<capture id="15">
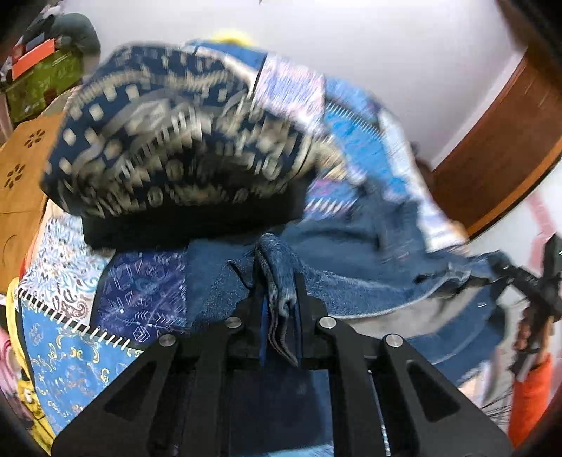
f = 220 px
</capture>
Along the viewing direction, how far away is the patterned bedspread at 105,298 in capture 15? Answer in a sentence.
The patterned bedspread at 105,298 in capture 15 sits about 14.6 centimetres away.
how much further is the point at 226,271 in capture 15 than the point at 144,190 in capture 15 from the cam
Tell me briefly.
Estimated 6.0 centimetres.
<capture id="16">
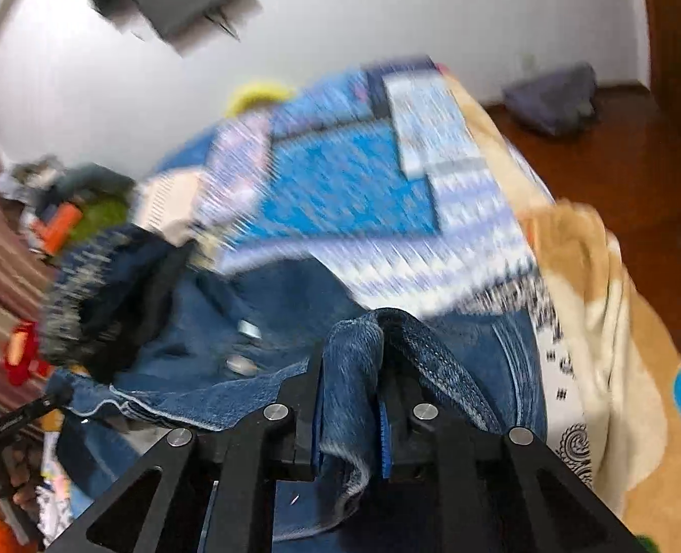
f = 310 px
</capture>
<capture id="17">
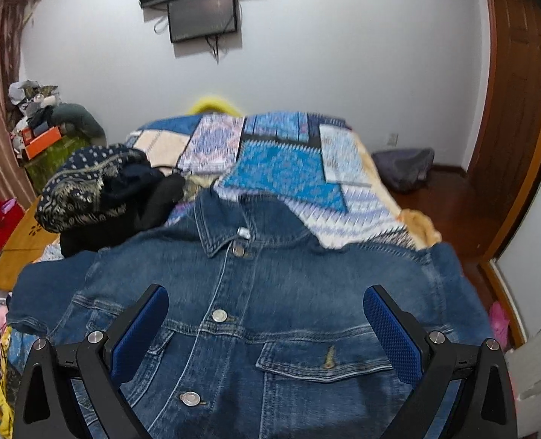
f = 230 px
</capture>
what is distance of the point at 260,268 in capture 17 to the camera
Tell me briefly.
Roughly 28.9 centimetres from the viewpoint.
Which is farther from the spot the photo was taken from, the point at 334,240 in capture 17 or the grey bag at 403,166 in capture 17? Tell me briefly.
The grey bag at 403,166 in capture 17, I'd say.
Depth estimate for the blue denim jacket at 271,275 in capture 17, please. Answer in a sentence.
I'd say 28.3 centimetres.
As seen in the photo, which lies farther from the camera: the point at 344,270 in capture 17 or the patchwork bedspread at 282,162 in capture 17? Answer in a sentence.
The farther one is the patchwork bedspread at 282,162 in capture 17.
